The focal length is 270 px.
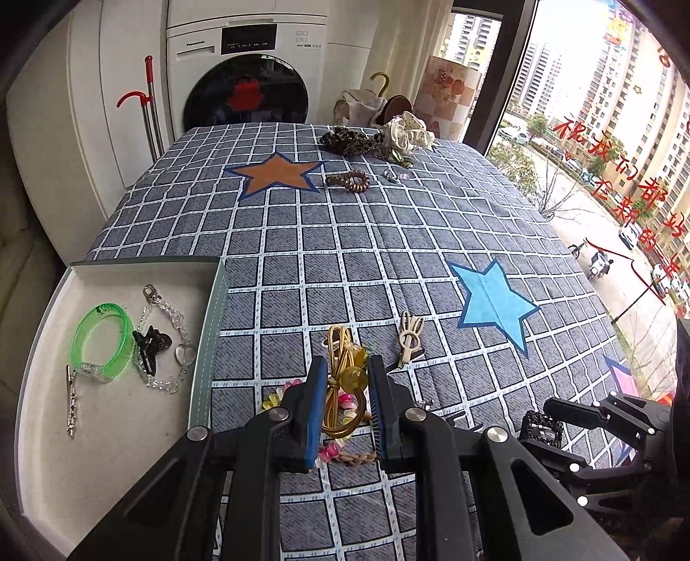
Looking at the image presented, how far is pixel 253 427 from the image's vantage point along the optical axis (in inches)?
2.86

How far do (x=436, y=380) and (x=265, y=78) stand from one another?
106.0 cm

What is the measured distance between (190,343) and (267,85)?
0.99 metres

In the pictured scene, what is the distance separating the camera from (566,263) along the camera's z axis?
1.130 ft

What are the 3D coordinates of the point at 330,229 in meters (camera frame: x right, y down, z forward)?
(-0.019, -0.073, 0.290)

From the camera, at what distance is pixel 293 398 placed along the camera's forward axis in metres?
0.09

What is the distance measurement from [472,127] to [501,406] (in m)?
1.04

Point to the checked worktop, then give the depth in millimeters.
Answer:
[345,241], 281 millimeters

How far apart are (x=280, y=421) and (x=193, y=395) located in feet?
0.31

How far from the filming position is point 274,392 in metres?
0.18

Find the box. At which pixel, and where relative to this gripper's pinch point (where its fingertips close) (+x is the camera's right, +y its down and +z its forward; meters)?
(206, 345), offset (-0.098, 0.000, 0.033)

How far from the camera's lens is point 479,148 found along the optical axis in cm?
85.0

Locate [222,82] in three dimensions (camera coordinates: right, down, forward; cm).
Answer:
(-44.1, -75.1, 63.4)

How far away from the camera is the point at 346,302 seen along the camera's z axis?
0.23 metres

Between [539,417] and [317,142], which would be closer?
[539,417]

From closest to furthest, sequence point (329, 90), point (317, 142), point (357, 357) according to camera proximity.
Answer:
point (357, 357), point (317, 142), point (329, 90)

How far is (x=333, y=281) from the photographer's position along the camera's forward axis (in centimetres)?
24.6

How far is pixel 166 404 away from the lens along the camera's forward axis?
15.1cm

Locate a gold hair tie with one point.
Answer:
(342, 388)

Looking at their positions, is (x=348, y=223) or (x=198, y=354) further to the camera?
(x=348, y=223)
